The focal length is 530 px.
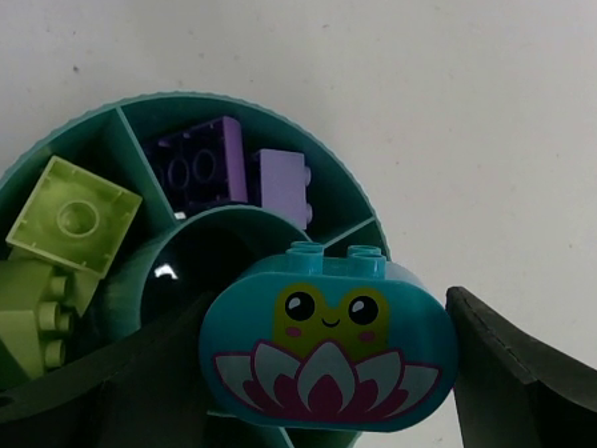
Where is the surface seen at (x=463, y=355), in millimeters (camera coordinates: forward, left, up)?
(122, -39, -31)

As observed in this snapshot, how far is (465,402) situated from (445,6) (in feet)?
1.101

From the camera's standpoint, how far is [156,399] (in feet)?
0.333

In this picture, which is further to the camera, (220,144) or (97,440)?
(220,144)

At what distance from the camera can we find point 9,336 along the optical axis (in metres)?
0.175

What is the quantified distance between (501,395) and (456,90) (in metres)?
0.321

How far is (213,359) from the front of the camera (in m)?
0.128

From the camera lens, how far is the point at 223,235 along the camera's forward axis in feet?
0.686

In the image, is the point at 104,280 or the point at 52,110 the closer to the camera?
the point at 104,280

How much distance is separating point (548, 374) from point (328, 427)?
64 mm

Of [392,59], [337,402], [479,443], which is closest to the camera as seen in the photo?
[479,443]

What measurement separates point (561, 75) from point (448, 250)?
0.682 feet

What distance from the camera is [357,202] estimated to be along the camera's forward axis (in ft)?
0.707

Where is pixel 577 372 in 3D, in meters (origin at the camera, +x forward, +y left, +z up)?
(0.081, -0.046, -0.024)

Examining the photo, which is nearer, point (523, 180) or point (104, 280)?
point (104, 280)

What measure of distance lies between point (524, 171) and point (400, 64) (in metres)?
0.133

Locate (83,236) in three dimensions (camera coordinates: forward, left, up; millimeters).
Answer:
(186, 73, -4)

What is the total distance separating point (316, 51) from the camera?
323 mm

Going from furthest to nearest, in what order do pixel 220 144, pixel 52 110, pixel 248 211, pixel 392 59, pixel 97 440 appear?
pixel 392 59
pixel 52 110
pixel 220 144
pixel 248 211
pixel 97 440

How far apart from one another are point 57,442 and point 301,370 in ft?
0.215

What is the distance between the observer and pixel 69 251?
184 mm

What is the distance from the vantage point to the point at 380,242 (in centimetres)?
21.5

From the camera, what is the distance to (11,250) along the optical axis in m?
0.190
